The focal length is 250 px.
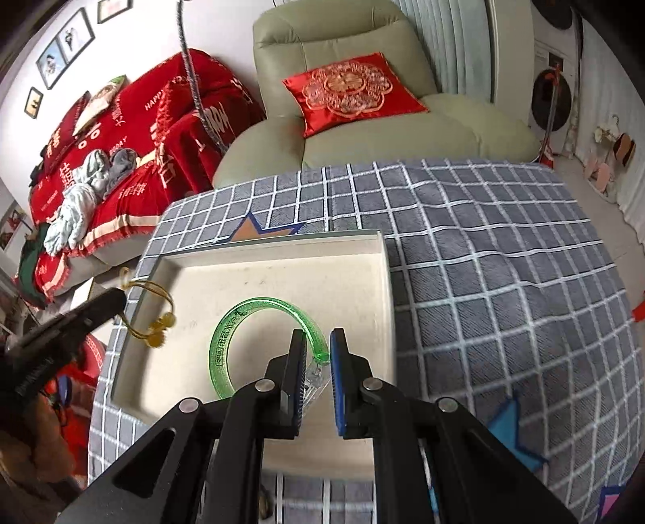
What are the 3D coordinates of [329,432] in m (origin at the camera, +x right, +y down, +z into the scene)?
(0.010, 0.123, 0.166)

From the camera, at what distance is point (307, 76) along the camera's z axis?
2.296 ft

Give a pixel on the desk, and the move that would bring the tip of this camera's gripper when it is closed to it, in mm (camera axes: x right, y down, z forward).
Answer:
(504, 250), offset (206, -64, 84)

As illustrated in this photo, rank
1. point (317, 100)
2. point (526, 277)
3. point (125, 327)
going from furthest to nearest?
point (317, 100), point (125, 327), point (526, 277)

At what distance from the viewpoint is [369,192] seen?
0.309 meters

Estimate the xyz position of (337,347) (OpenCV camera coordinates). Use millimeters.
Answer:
(9, 31, 102)

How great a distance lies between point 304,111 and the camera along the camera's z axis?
0.706 meters

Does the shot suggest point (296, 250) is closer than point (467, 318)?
No

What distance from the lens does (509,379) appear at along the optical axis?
0.148 meters

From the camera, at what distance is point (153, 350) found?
245mm

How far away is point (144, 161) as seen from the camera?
1045mm

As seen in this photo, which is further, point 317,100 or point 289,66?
point 289,66

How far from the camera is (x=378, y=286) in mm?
228

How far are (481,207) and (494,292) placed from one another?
4.84 inches

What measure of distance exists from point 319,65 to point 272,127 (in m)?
0.404

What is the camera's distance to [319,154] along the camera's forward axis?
1.952 feet

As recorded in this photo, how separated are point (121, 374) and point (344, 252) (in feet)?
0.973

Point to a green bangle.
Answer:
[242, 323]

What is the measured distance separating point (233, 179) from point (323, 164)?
22.5 cm
